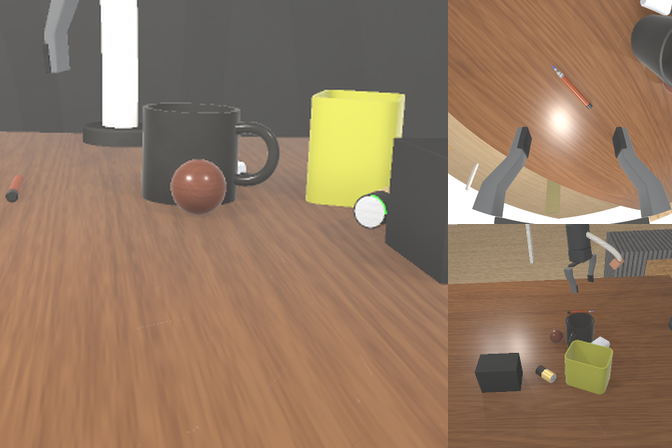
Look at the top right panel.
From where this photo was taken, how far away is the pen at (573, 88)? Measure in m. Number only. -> 0.208
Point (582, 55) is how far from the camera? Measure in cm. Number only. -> 18.5
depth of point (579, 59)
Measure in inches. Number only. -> 7.5
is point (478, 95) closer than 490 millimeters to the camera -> yes
